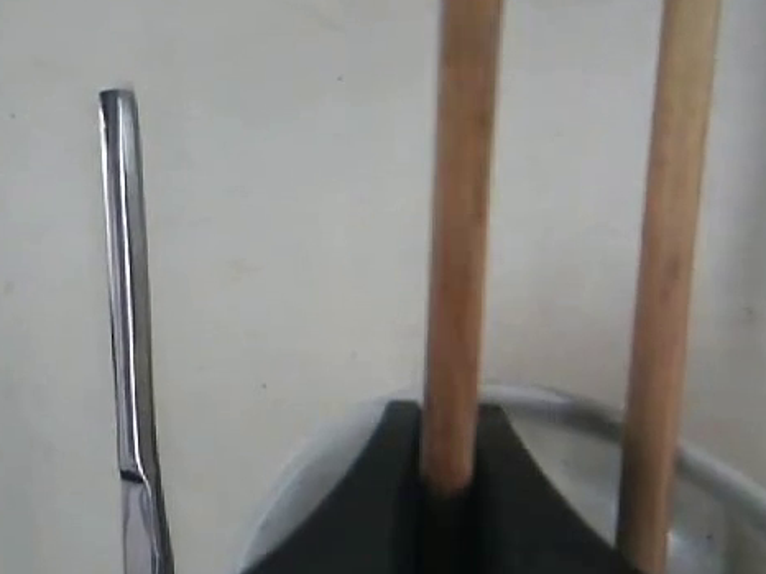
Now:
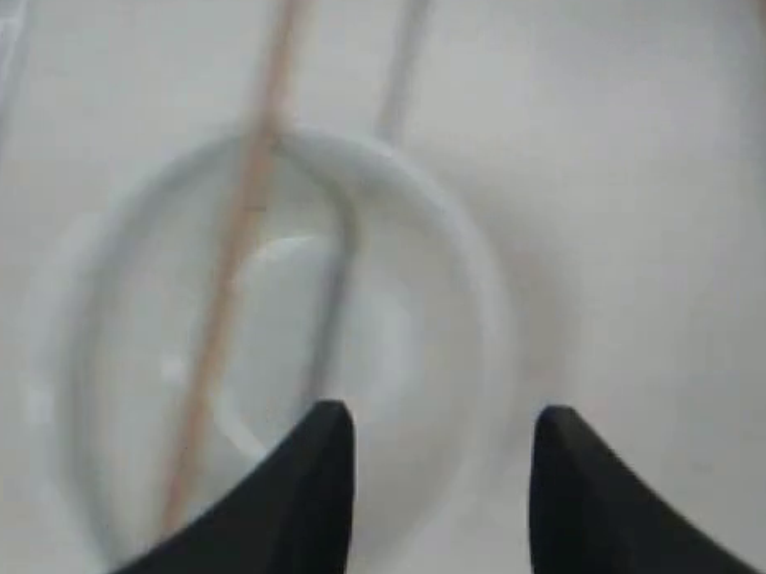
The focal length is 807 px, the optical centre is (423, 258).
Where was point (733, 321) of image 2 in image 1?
out of view
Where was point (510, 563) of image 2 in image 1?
out of view
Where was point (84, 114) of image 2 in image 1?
[267, 260]
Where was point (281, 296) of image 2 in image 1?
hidden
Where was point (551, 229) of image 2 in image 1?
out of view
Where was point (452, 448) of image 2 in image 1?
out of view
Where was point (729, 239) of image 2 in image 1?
out of view
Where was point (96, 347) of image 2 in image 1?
out of view
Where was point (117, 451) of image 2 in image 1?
out of view
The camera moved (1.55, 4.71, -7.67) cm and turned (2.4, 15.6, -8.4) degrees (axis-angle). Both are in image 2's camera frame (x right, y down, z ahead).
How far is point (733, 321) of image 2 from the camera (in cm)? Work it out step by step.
Match in image 1: out of view, so can't triangulate
Depth by eye: about 22.4 cm
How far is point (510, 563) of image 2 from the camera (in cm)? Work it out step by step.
Match in image 1: out of view, so can't triangulate
Depth by eye: about 24.0 cm
